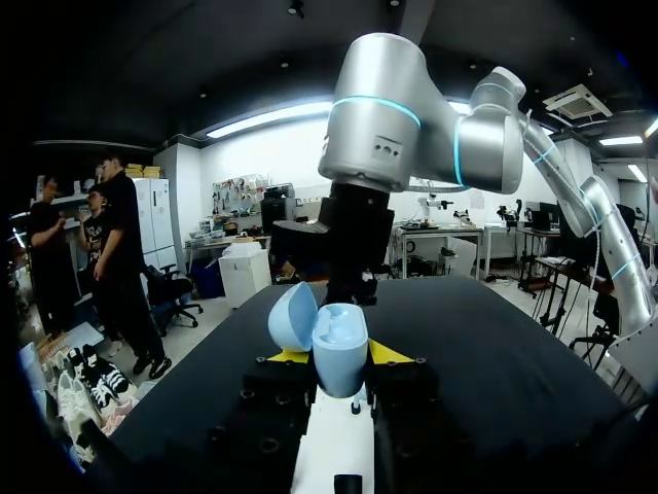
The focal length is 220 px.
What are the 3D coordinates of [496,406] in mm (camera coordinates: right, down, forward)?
(184, 178, 168)

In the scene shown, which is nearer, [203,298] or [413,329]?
[413,329]

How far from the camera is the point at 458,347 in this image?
0.30m

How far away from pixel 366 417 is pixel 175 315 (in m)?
2.58

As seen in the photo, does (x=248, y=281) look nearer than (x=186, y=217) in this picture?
Yes

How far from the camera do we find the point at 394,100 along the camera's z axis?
0.16 meters

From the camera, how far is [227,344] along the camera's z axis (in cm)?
35.6

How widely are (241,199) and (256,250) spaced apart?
58.57 inches

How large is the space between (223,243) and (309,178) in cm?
154.2

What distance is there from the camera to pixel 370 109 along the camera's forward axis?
0.16 metres

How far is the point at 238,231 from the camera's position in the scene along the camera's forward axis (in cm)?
319.5

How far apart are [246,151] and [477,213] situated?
11.949 feet

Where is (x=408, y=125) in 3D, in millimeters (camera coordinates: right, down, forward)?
(61, -126, 169)

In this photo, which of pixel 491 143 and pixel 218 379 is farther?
pixel 218 379

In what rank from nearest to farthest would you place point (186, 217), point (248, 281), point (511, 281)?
point (248, 281) → point (511, 281) → point (186, 217)

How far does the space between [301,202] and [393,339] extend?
113.04 inches

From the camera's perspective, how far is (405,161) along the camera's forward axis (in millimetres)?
182

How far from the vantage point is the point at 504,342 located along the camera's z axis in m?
0.28

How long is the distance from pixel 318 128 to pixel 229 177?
5.477 feet

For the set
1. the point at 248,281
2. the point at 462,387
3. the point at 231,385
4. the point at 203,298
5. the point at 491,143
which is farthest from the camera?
the point at 203,298

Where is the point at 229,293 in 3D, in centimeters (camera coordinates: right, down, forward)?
(-128.1, 38.8, 217.8)

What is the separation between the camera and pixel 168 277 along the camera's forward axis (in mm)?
1743

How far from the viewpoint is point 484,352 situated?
0.897 feet
